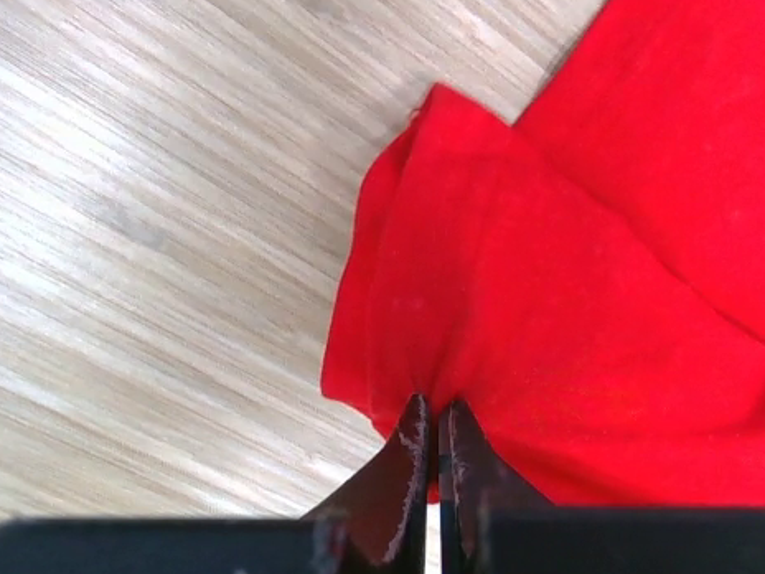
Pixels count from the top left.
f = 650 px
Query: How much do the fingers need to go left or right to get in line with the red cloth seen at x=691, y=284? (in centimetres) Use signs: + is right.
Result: +7.9
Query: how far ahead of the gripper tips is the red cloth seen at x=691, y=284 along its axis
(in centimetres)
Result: 6.1
